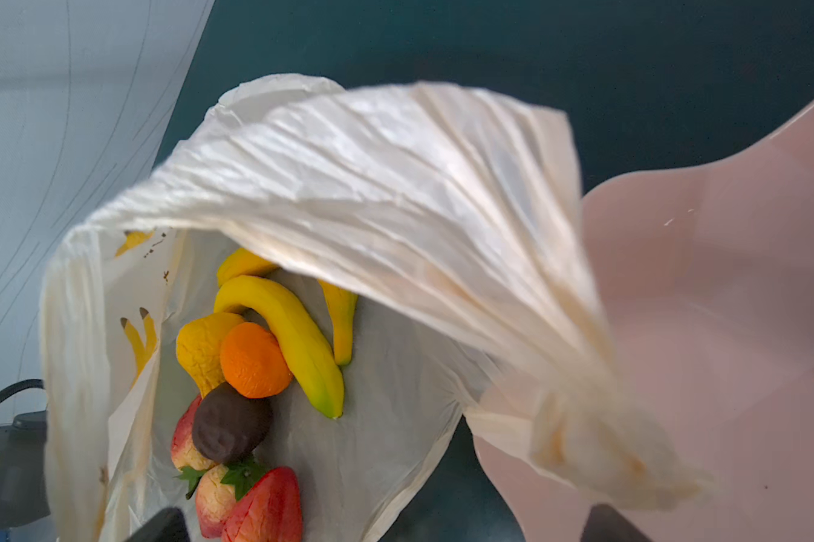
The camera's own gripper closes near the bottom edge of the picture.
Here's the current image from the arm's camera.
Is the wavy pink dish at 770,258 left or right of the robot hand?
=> Right.
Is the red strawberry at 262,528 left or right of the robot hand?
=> Left.
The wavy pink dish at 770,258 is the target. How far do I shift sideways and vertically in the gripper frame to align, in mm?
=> 160 mm to the right, then 31 mm up.
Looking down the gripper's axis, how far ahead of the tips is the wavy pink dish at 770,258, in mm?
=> 91 mm.
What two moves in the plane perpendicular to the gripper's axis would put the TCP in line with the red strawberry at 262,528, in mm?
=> 71 mm to the left, then 155 mm down.
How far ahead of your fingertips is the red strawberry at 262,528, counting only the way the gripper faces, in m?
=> 0.116 m.
